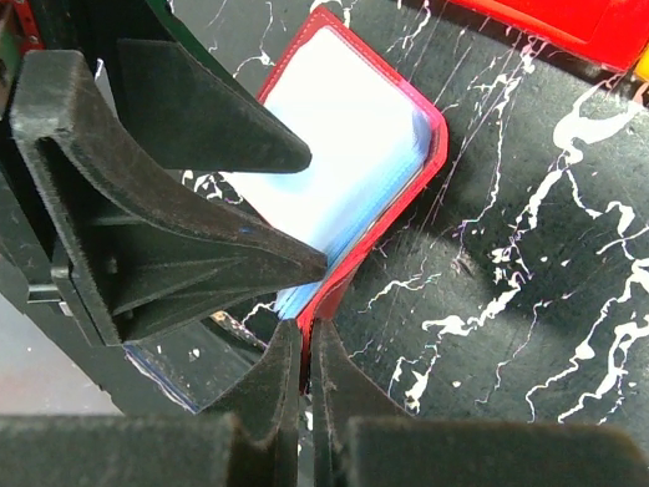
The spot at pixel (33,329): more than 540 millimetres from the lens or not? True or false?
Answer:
False.
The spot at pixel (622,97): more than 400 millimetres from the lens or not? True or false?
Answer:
False.
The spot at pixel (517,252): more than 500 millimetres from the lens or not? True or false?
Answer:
False.
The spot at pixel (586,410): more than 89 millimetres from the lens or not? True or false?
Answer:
True.
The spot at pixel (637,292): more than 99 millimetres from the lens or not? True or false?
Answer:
True.
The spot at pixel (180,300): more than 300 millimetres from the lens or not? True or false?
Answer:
False.
